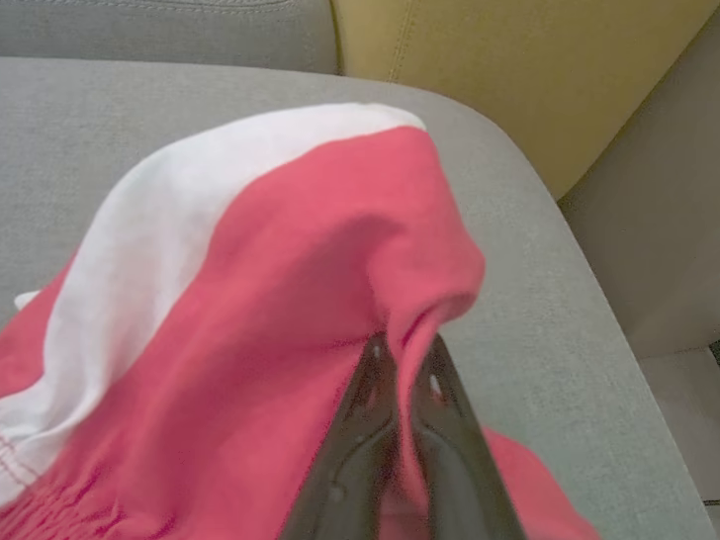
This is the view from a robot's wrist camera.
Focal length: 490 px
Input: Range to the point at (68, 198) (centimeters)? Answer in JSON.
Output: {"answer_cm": 22.4}
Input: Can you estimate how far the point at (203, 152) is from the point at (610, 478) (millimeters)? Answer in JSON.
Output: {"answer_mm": 206}
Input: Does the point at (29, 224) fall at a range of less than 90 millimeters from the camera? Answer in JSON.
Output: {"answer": false}
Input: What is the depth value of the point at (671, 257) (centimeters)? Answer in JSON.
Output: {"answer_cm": 51.3}
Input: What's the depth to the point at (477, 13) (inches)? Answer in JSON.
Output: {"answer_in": 14.7}
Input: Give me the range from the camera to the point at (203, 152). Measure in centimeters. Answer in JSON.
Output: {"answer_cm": 12.8}
